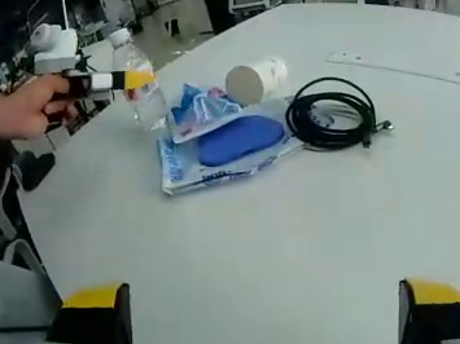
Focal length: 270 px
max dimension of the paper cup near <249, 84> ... 9.6 cm
